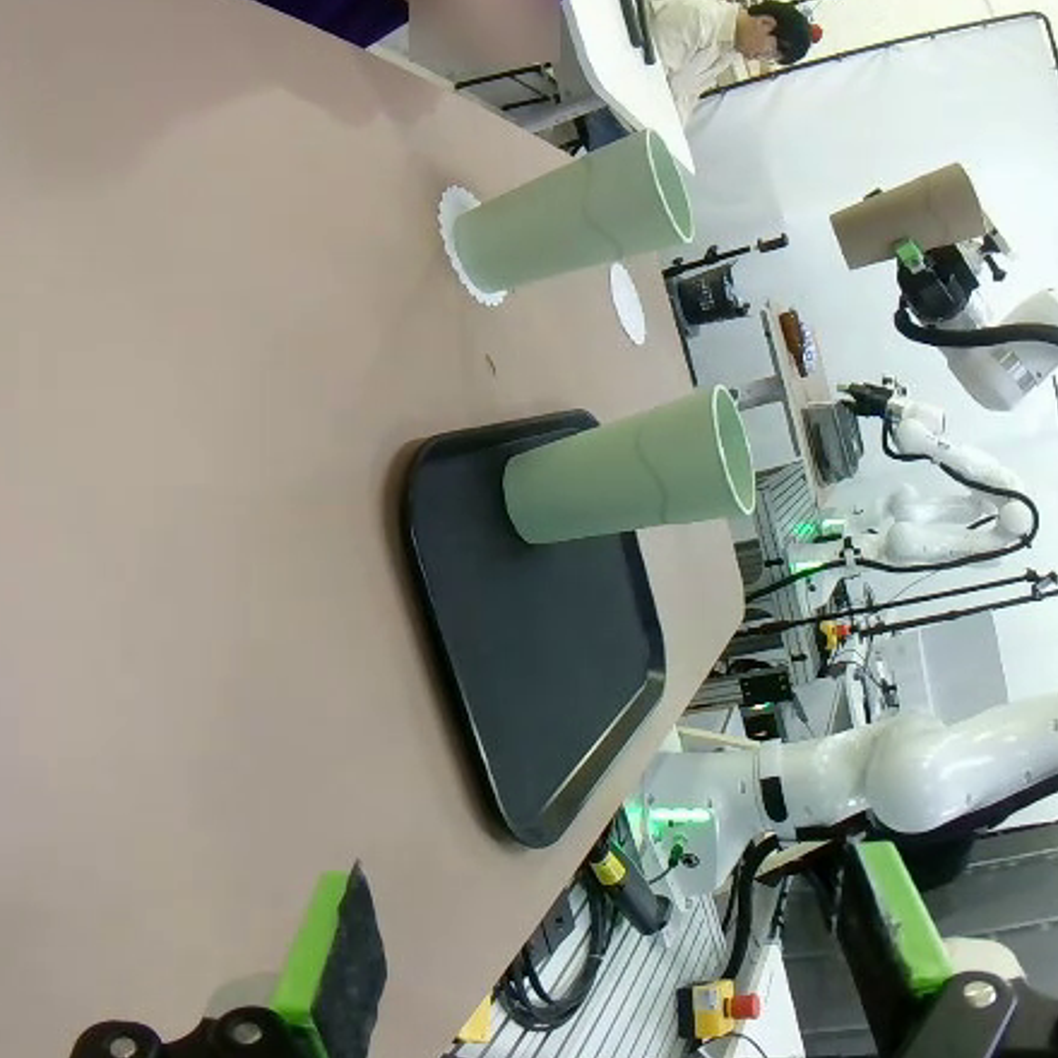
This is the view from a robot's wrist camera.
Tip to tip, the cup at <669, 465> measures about 169 mm.
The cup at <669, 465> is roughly 68 mm across.
